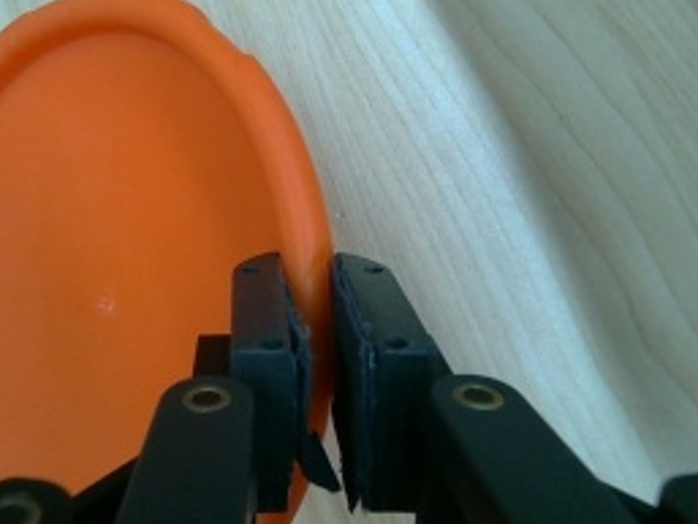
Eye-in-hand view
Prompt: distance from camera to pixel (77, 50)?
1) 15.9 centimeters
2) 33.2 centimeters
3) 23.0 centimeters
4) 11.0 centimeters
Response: 1)

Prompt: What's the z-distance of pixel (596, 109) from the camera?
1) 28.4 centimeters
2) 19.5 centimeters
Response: 2)

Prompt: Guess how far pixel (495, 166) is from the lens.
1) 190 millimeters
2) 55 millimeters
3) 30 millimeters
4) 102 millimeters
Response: 1)

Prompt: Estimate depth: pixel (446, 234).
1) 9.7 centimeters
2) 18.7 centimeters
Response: 2)

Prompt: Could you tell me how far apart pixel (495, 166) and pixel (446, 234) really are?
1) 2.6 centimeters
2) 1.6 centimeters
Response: 1)

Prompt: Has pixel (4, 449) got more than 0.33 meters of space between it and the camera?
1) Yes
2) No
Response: 2)

